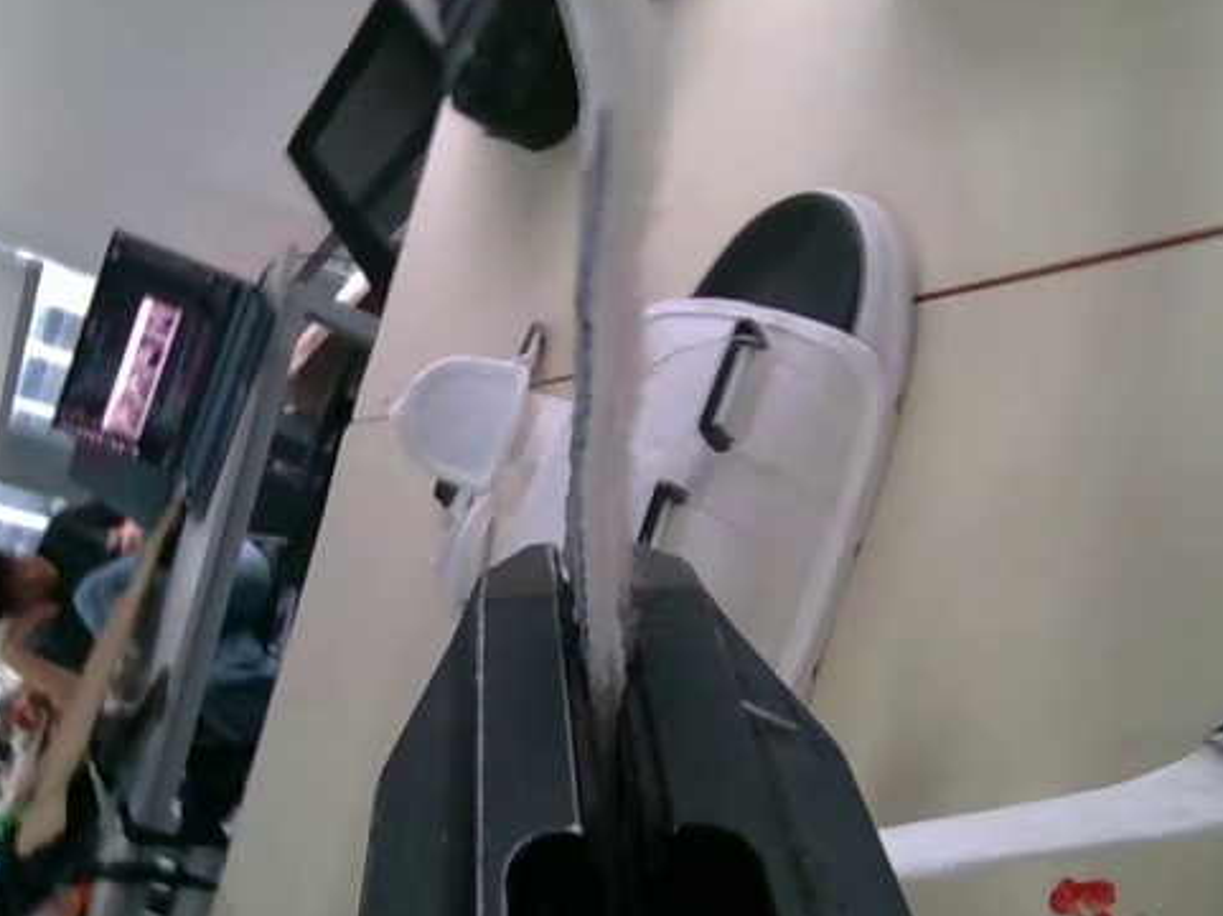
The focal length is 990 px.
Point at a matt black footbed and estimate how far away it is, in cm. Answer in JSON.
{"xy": [797, 260], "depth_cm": 28.2}
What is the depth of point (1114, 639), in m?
0.177
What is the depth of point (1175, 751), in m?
0.162
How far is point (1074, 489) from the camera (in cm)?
19.4
